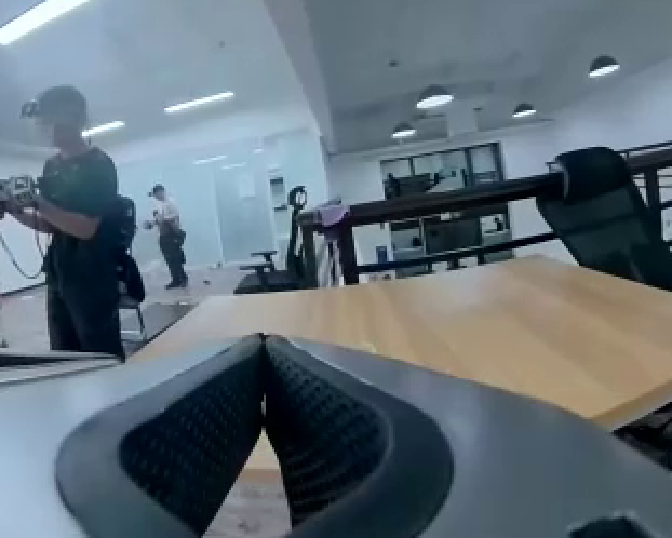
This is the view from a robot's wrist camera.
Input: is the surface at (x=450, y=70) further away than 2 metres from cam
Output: yes
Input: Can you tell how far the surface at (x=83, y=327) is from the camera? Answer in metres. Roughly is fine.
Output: It's about 1.2 metres away.
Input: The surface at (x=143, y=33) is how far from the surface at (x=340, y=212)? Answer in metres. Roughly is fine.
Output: roughly 3.9 metres
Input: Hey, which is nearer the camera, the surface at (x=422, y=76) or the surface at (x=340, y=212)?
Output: I'd say the surface at (x=340, y=212).
